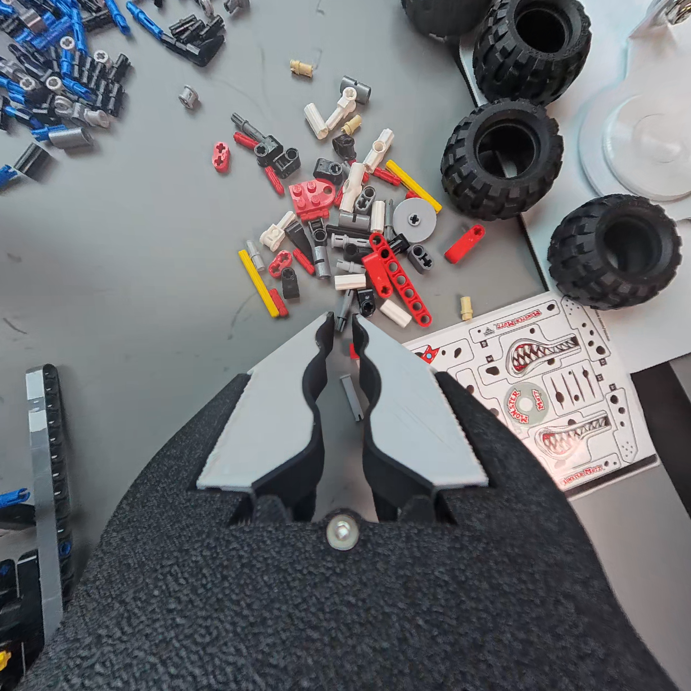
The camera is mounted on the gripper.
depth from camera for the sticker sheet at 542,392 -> The depth is 15.5 centimeters.
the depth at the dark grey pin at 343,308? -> It's roughly 15.1 centimeters from the lens.
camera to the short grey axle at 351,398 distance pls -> 14.9 centimeters or so.
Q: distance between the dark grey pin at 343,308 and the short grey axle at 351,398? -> My estimate is 4.7 centimeters.
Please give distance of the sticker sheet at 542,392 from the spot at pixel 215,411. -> 16.0 centimeters
